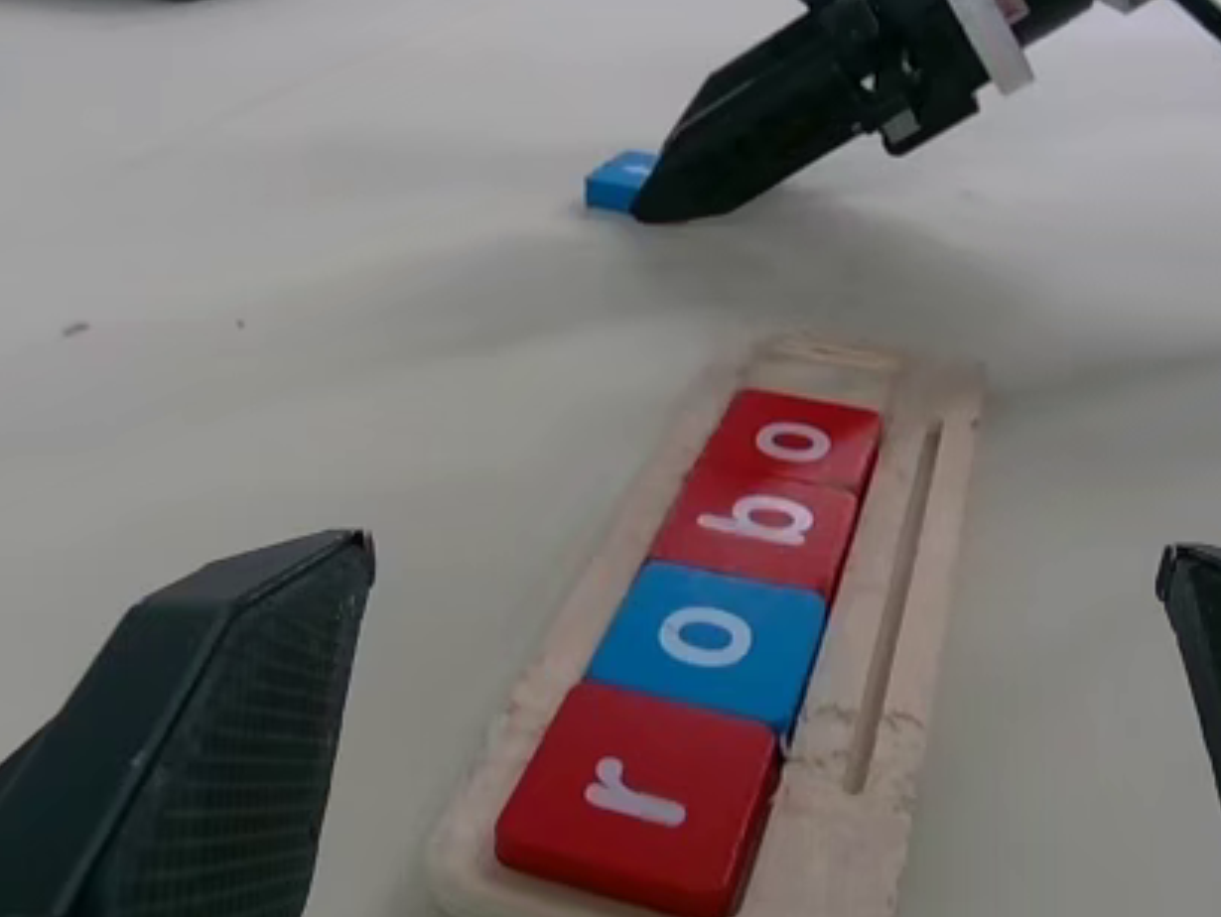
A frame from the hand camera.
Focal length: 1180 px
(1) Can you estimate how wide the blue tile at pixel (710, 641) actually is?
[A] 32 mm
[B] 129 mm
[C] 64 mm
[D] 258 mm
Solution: A
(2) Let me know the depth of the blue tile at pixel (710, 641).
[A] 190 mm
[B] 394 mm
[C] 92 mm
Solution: A
